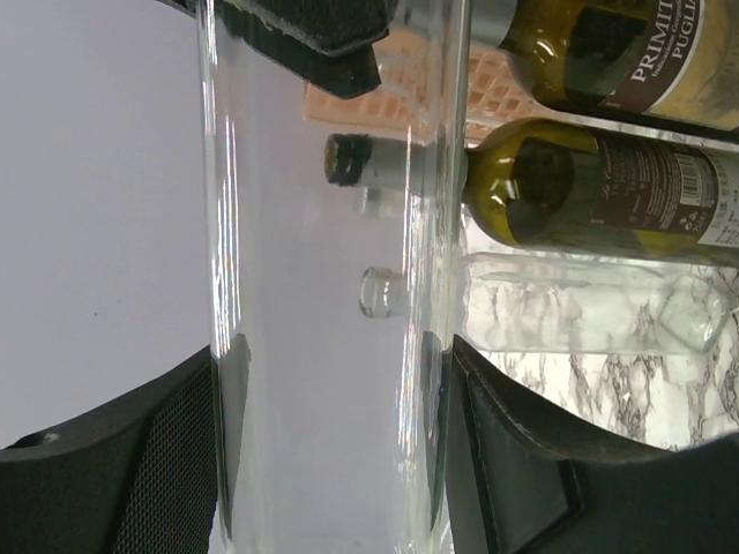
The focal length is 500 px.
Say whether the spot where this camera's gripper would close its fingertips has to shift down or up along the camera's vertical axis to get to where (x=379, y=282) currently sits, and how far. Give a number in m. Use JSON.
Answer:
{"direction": "up", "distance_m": 0.019}

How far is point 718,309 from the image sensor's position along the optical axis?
1.172 ft

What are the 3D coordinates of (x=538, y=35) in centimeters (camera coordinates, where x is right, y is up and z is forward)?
(7.8, 11.2, 23.2)

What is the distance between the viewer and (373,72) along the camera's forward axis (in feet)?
0.355

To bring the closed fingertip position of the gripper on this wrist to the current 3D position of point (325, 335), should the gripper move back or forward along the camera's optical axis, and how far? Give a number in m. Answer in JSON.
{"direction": "back", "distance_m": 0.031}

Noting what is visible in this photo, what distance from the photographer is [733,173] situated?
0.285m

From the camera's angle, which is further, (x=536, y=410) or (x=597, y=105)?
(x=597, y=105)

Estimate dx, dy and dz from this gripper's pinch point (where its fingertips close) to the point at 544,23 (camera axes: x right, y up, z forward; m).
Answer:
(0.089, 0.136, 0.080)

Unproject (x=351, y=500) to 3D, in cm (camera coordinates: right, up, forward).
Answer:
(-0.4, -5.5, 12.2)

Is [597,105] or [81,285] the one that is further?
[81,285]

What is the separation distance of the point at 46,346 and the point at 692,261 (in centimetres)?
66.7

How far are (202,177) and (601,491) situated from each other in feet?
2.272

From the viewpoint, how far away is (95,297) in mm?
620

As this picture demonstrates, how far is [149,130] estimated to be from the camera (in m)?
0.660

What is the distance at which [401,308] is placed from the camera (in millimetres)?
120

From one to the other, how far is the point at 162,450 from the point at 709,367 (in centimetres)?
40.0

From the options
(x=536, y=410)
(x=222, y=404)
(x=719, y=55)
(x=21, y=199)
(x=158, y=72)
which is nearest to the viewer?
(x=536, y=410)

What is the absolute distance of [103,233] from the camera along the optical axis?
2.069 ft

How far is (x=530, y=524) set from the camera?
65 mm

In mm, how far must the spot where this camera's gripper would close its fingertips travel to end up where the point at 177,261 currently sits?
564

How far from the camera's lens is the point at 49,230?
0.611 meters

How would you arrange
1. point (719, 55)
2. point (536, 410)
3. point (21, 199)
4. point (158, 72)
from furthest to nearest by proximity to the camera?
point (158, 72)
point (21, 199)
point (719, 55)
point (536, 410)

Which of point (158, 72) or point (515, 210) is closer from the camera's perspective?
point (515, 210)

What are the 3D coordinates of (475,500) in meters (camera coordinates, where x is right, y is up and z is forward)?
(0.019, -0.041, 0.092)

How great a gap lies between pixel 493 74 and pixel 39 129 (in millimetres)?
568

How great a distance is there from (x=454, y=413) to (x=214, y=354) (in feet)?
0.190
